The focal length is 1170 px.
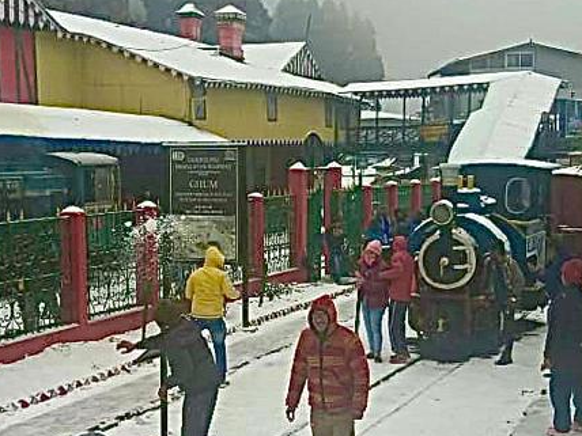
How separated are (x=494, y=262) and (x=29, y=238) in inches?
234

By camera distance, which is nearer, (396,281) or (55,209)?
(396,281)

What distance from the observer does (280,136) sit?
125 ft

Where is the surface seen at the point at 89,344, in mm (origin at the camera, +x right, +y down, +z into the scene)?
(-2673, 1672, 15280)

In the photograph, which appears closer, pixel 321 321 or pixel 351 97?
pixel 321 321

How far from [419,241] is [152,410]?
17.2ft

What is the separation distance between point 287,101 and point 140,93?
20.5ft

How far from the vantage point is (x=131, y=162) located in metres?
30.3

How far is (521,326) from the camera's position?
57.0 ft

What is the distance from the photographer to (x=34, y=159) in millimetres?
24871

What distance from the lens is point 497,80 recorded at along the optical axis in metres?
45.4

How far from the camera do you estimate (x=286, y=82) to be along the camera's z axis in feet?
125

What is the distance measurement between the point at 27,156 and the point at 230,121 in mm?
11153

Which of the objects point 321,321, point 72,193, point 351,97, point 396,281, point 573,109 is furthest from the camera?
point 573,109

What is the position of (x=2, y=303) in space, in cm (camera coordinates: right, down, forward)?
(-351, 104, 1401)

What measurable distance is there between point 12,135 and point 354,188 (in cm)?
765

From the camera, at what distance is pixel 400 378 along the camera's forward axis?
13755mm

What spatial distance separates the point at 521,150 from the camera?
35.0 meters

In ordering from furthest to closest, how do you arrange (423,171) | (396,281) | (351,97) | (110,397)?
(351,97), (423,171), (396,281), (110,397)

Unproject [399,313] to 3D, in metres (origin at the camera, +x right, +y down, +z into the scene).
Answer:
(1.39, 1.23, 15.07)

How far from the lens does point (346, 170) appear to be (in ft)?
136

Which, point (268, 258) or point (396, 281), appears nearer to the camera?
point (396, 281)

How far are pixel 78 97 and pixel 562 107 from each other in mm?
24574
